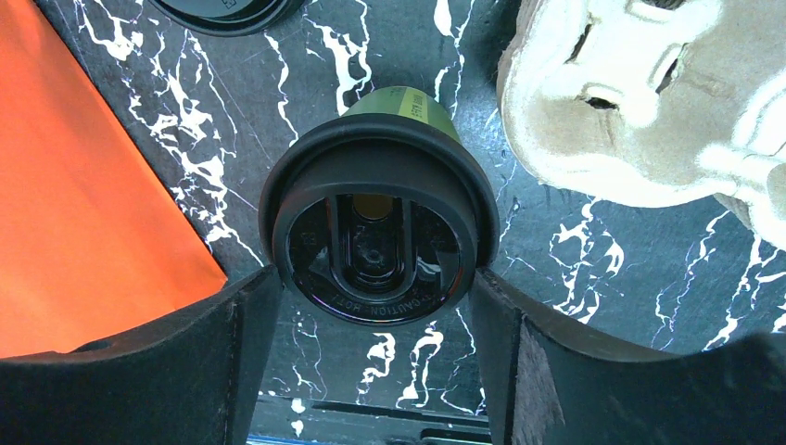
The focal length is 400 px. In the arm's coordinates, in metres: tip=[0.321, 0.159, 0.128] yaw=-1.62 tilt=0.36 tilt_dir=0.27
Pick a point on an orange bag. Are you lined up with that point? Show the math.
Orange bag: pixel (107, 263)
Going straight down, the gripper lands at: (372, 274)
Offset right in the picture ~ -0.154 m
Offset up in the picture ~ -0.038 m (measured in the arm's xy plane; from this camera angle, the point appears above the landing spot)
Picture right, in the arm's axes = (cos(yaw), sin(yaw)) = (cos(-1.62), sin(-1.62)) = (-0.049, -0.999)
Picture up, in the arm's axes = (-sin(yaw), cos(yaw)) = (0.999, -0.049)
Move = offset right * picture right + offset up * picture up = -0.154 * (-0.049, -0.999) + (-0.038) * (0.999, -0.049) = (-0.030, 0.156) m
New position = tip + move = (0.321, 0.159) + (-0.030, 0.156) = (0.291, 0.315) m
Distance to move = sqrt((-0.030)**2 + 0.156**2) = 0.159 m
Lined up (within 0.02 m)? 0.159 >= 0.02, so no
